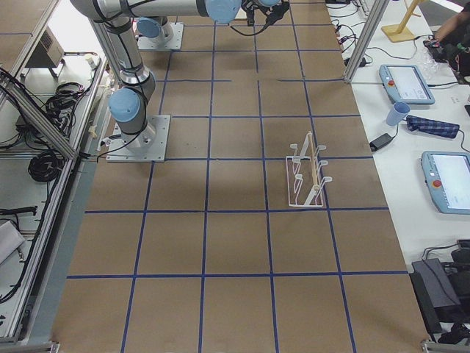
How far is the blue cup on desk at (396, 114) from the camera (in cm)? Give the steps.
Opposite edges: (389, 125), (404, 102)
True size ≈ 12.8 cm
Apparent size = sqrt((404 - 389)^2 + (125 - 102)^2) = 27 px
Focal length ≈ 270 px
Depth = focal length * true size / apparent size = 270 * 12.8 / 27 = 128.0 cm
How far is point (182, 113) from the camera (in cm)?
131.2
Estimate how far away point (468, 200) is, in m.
1.133
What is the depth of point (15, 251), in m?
1.616
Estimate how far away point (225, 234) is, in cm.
101.9
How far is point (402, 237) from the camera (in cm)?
108.1
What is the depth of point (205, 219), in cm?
104.8
